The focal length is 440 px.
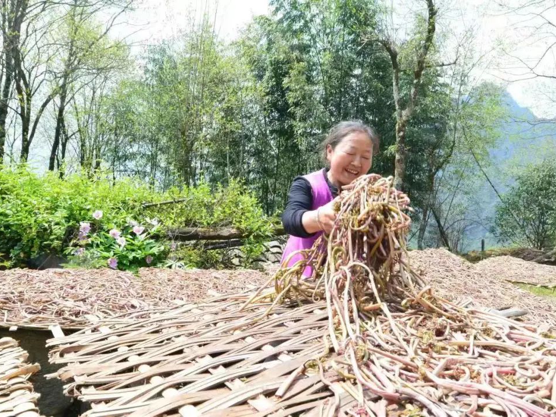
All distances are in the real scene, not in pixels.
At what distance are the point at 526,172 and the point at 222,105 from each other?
7.61 m

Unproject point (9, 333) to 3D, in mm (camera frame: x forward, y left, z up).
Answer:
(1800, 1086, -507)

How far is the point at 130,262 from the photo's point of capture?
4.12 metres

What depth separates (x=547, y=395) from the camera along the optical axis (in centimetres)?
64

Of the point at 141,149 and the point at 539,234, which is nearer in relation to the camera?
the point at 539,234

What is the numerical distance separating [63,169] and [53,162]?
28.6ft

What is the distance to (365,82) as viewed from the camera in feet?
36.0

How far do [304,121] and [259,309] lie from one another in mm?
10130

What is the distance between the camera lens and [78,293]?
7.42 feet

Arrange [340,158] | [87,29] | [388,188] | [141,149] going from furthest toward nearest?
1. [141,149]
2. [87,29]
3. [340,158]
4. [388,188]

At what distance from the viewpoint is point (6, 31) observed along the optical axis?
8.87m

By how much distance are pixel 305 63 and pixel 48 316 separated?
31.7 feet

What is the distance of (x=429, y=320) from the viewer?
89 cm

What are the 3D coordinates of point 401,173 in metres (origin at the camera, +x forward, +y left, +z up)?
(9.09, -2.52, 0.72)

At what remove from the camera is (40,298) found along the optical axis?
84.6 inches

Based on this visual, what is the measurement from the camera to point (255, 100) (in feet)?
37.4

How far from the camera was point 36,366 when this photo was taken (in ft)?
3.91

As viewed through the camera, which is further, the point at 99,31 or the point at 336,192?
the point at 99,31

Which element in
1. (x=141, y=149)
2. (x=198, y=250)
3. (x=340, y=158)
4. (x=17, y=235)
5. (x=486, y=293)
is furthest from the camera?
(x=141, y=149)

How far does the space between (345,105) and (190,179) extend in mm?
4269

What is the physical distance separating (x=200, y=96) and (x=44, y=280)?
8.68m

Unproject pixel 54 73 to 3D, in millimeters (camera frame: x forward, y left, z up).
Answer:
(10495, 5263, 3188)

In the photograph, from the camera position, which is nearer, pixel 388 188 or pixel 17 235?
pixel 388 188
